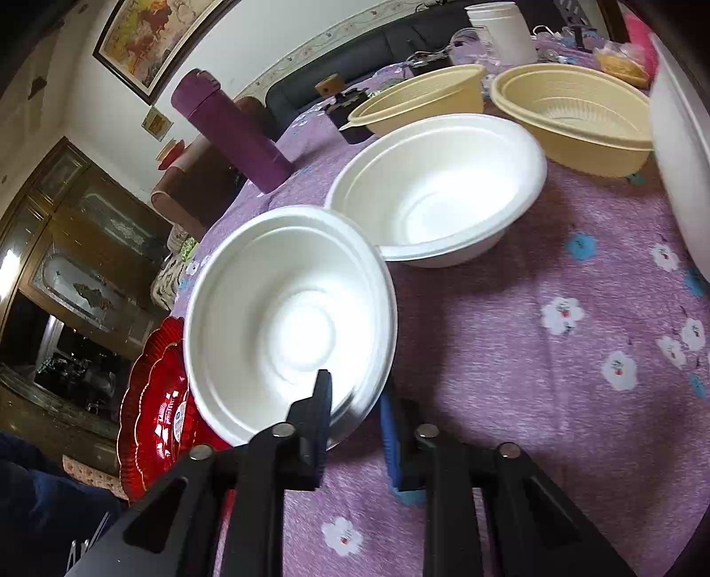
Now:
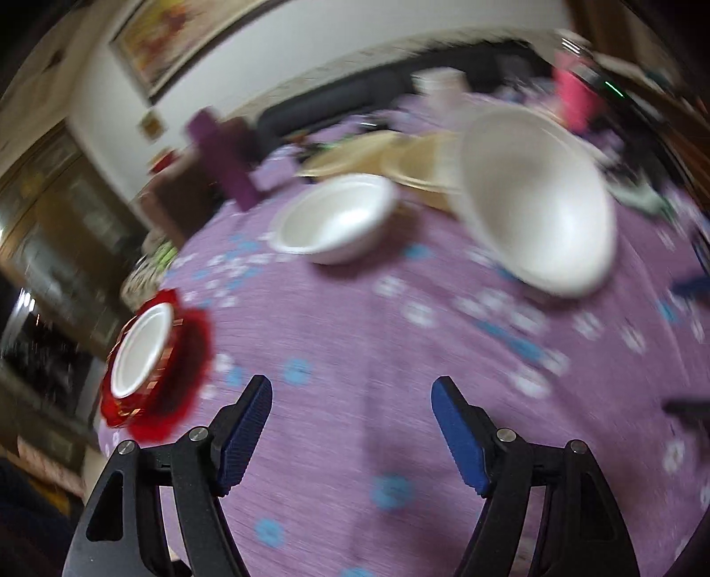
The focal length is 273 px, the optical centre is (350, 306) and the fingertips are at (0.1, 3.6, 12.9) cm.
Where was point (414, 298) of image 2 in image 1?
[608, 339]
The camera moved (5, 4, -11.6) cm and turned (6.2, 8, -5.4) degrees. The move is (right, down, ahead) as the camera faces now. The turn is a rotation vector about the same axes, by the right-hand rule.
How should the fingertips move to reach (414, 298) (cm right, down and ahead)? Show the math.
Match in image 1: (608, 339)
Lens distortion: too large to triangulate
Depth by eye ≈ 20.9 cm
Right of the camera = (x - centre x) · depth / focal length = (414 - 350) · 20.9 / 273 = 4.9 cm
Down from the camera = (y - centre y) · depth / focal length = (298 - 306) · 20.9 / 273 = -0.6 cm
From the fingertips = (right, down, depth) - fingertips = (4.9, -0.6, 20.9) - (0.1, 3.6, 12.9) = (4.8, -4.2, 8.0) cm
Would the fingertips close on that exact spot? no
